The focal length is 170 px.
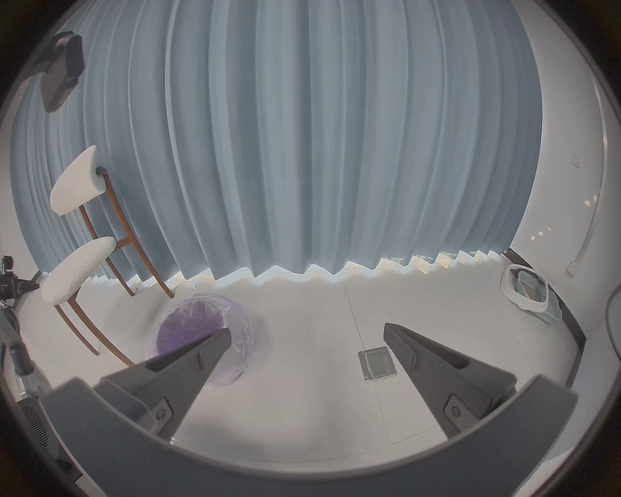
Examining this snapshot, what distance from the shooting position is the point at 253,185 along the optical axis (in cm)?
61.9

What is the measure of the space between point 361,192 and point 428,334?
2.046 feet

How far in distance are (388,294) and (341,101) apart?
0.787 meters

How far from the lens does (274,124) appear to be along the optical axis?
1.582 ft

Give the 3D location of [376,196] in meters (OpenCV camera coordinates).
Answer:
(0.268, -0.211, 0.636)

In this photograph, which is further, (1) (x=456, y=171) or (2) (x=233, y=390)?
(1) (x=456, y=171)

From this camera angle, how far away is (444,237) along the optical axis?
71.9cm

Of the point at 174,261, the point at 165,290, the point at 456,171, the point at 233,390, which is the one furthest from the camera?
the point at 174,261

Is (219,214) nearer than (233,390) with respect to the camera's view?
No

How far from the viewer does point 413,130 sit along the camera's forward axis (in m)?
0.471

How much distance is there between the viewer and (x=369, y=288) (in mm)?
742

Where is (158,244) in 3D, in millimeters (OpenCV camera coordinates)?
(-806, -21, 691)

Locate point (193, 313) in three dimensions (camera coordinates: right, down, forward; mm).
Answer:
(-362, 200, 431)

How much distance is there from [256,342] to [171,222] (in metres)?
0.658

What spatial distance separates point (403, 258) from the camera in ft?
2.661

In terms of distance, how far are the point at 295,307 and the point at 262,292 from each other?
190 mm

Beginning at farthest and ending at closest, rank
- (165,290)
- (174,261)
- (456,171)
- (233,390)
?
1. (174,261)
2. (165,290)
3. (456,171)
4. (233,390)

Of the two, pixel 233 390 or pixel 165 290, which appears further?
pixel 165 290

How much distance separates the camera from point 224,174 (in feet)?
1.925

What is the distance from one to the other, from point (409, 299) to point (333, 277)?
1.243 feet

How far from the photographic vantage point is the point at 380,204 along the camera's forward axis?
2.131 ft

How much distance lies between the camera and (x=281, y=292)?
0.763 m

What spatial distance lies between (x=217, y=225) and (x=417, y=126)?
0.922m
